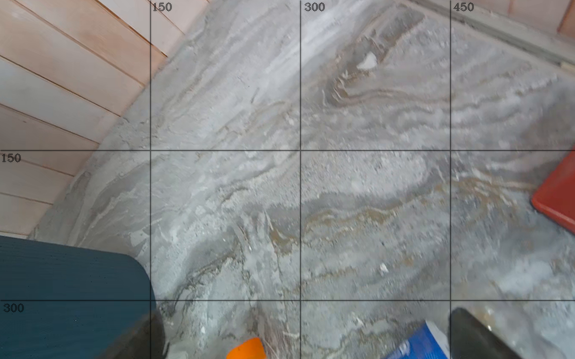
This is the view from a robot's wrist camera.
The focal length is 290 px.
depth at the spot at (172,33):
50.8 cm
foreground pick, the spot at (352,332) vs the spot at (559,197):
the spot at (559,197)
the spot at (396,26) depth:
28.6 cm
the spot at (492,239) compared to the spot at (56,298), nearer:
the spot at (492,239)
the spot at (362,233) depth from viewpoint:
25.2 cm
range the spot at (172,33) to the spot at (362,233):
47.1 cm
